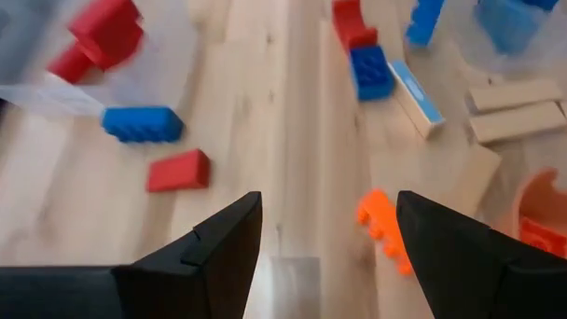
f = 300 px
(1) If the robot collected items in top-down order as shown in the photo, which of the blue brick seen at [142, 123] or the small orange plastic brick seen at [384, 225] would be collected earlier?
(a) the blue brick
(b) the small orange plastic brick
Solution: (a)
(2) For the red wedge-like brick seen at [177, 170] to come early in a sideways sweep across the picture, which side should the sweep start on, left or right?
(a) left
(b) right
Solution: (a)
(3) After turning this image a quarter turn counterclockwise, is the blue brick seen at [142, 123] above or below the small orange plastic brick seen at [384, 225]?
(a) above
(b) below
Solution: (b)
(4) Is the blue brick seen at [142, 123] neither right of the centre nor in the exact middle of the photo?
(a) no
(b) yes
Solution: (b)
(5) If fog creeps into the image from the bottom edge, which of the small orange plastic brick seen at [384, 225] or the red wedge-like brick seen at [177, 170] is swallowed first?
(a) the red wedge-like brick
(b) the small orange plastic brick
Solution: (b)
(6) Suppose the robot is aiming for the red wedge-like brick seen at [177, 170] but is positioned above the small orange plastic brick seen at [384, 225] by mistake. To fix this, should it move right or left?
(a) right
(b) left
Solution: (b)
